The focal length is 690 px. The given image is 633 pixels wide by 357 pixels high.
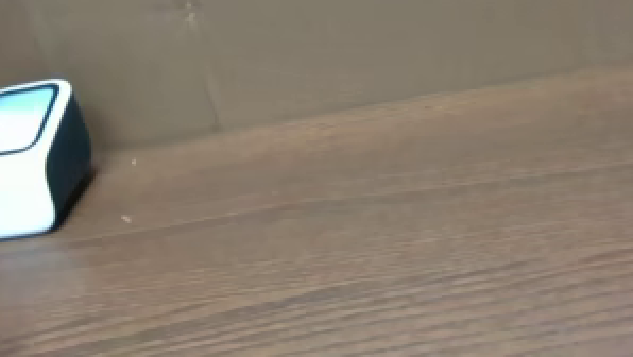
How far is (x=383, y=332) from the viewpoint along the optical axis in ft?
1.229

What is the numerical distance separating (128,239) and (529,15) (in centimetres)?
37.5

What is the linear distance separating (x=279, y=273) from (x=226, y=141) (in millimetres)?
220

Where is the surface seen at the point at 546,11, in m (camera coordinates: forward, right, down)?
(0.576, 0.194, -0.141)

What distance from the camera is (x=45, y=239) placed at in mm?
545

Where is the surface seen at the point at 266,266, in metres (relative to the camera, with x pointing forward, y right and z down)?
(0.449, -0.032, 0.056)

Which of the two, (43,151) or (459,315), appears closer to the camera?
(459,315)

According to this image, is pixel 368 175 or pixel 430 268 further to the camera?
pixel 368 175

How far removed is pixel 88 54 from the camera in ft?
2.059

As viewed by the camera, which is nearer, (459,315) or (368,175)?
(459,315)

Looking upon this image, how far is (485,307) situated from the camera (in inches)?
14.72

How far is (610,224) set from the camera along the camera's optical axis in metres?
0.412

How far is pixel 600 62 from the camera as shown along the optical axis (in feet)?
1.955

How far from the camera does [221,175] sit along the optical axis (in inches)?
22.66

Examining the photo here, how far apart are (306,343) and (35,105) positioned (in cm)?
34.1

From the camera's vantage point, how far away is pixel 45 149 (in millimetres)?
534

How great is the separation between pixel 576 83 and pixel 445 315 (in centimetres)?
29.7

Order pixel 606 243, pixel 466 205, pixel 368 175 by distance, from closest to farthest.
pixel 606 243 < pixel 466 205 < pixel 368 175

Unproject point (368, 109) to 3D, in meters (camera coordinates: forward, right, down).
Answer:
(0.625, 0.047, -0.063)

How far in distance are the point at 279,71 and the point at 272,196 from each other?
0.147 meters

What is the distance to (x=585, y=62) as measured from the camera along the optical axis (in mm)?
597

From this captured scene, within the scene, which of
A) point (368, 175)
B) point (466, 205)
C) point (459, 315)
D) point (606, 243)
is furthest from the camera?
point (368, 175)

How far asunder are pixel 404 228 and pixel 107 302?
0.653ft
